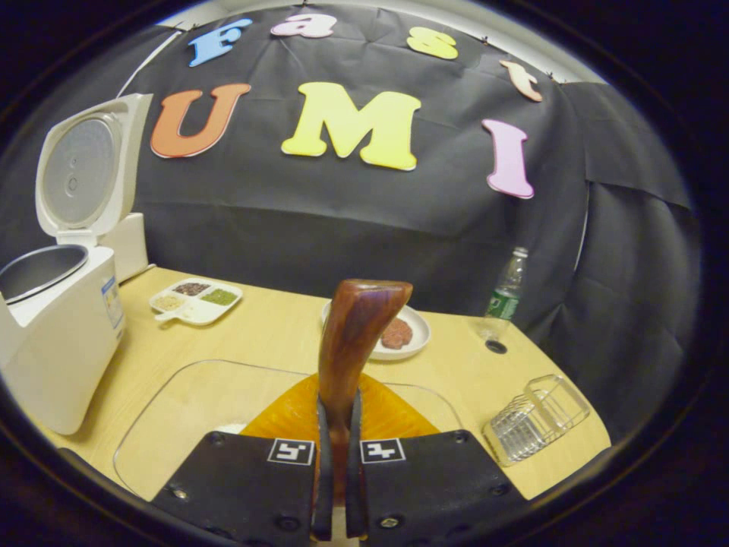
nearer item, the plastic bottle at (504, 292) vs the wooden table at (273, 327)	The wooden table.
measured depth of the small divided condiment dish at (197, 299)	36.9 centimetres.
range the wooden table at (273, 327) to the plastic bottle at (504, 292)	46.0 centimetres.
how much farther the white toaster at (131, 243) is than the spot at pixel (371, 305)	25.4 centimetres.
closer one (the brown wooden spoon at (355, 333), the spot at pixel (332, 118))	The brown wooden spoon at (355, 333).
depth to the spot at pixel (229, 424)	17.3 centimetres.
